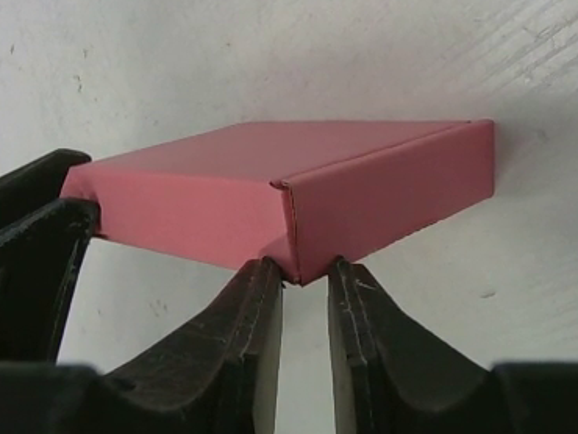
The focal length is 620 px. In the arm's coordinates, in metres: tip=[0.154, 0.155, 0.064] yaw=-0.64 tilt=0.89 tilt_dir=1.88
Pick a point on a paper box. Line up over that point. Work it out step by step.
Paper box: pixel (294, 192)
Going straight down, the gripper lands at: (457, 171)
Error right in the image ~ 0.007 m (measured in the arm's xy plane; from this camera angle, the point appears left of the landing spot)
Error up in the image ~ 0.020 m (measured in the arm's xy plane; from this camera angle, the point appears below the landing spot)
Image right, in the arm's axes = (cos(yaw), sin(yaw)) = (cos(-0.64), sin(-0.64)) = (0.802, -0.597)
Image up, in the arm's axes = (-sin(yaw), cos(yaw)) = (0.597, 0.802)
Move = error right * image right + error up * image up = 0.007 * (0.802, -0.597) + 0.020 * (0.597, 0.802) = (0.018, 0.012) m
Target = tip + move = (0.154, 0.155) + (0.018, 0.012) = (0.172, 0.167) m
Length of the move = sqrt(0.018**2 + 0.012**2) = 0.022 m
Lined up before moving (within 0.02 m)? 0.022 >= 0.02, so no
